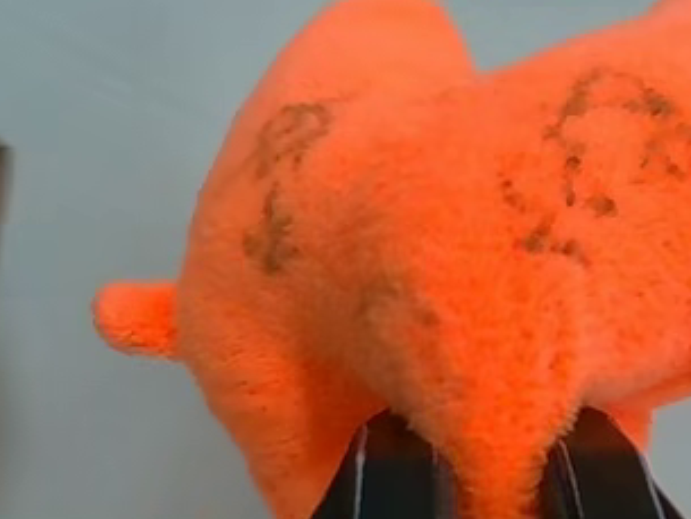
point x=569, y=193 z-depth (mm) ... 87
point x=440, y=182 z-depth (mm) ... 88
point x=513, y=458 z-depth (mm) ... 75
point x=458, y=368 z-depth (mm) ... 78
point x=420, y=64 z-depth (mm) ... 127
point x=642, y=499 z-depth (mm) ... 70
